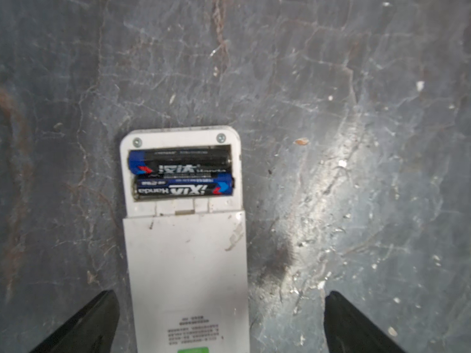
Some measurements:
How much more must the gripper move forward for its fingers to be level with the white remote? (in centimetres) No need to be exact. Digits only.

1

How much up or down, in gripper terms, separates the jaws' aim from the batteries? (in centimetres) No need to be exact. Digits only. Use signs: + is down.

-5

Is my end effector aligned on the white remote inside 4 cm?

Yes

Operator question: is the batteries to the gripper's left in this view?

Yes

